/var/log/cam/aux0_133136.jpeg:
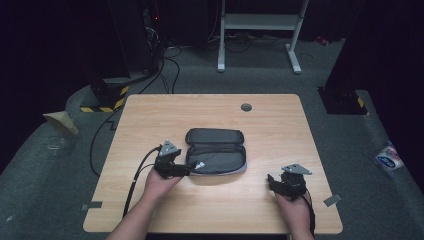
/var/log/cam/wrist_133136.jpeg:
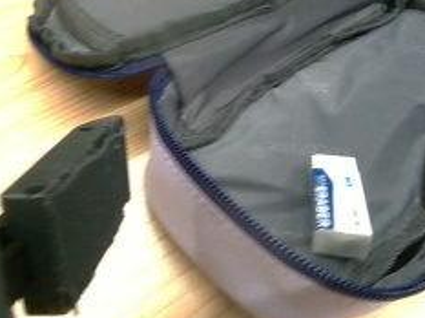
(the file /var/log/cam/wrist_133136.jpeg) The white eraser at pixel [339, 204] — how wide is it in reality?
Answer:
about 0.7 inches
